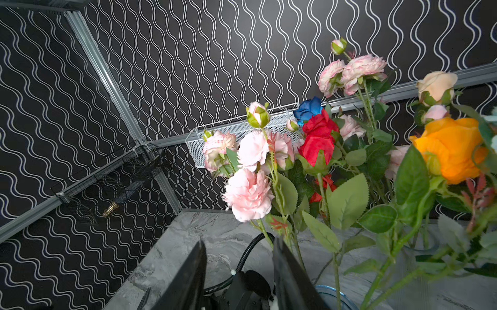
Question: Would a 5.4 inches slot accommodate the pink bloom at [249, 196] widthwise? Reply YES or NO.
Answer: YES.

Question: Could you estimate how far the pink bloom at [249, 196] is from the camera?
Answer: 9.0 inches.

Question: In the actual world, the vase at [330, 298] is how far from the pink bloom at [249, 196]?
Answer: 8.6 inches.

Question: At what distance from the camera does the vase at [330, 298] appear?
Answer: 10.9 inches.

